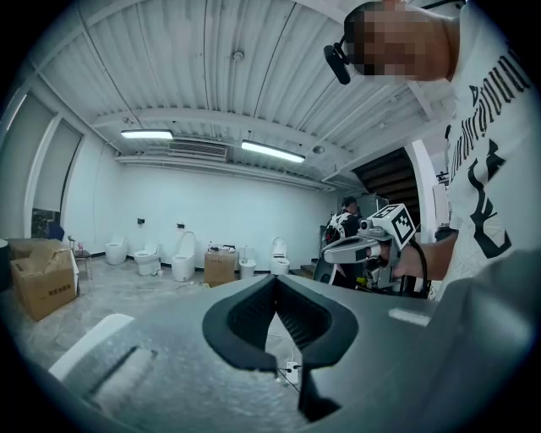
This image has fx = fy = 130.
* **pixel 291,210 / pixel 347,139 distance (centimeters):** 228
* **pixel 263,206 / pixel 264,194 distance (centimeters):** 36
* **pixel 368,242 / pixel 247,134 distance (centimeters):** 266
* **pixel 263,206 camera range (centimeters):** 344
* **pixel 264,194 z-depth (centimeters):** 348
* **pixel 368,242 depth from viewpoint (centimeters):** 20
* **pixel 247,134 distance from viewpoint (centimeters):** 221
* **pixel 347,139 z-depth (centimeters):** 201
